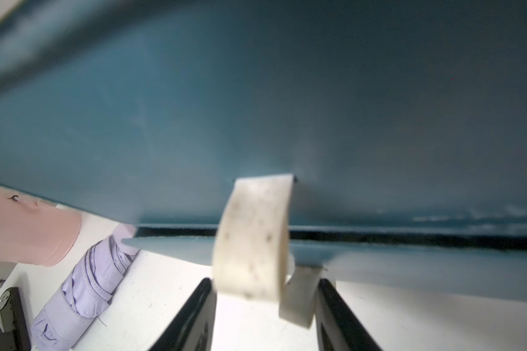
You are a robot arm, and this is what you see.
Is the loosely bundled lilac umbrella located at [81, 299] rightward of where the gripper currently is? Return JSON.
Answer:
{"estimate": false}
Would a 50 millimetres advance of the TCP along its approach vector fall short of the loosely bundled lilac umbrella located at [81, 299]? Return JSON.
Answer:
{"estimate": true}
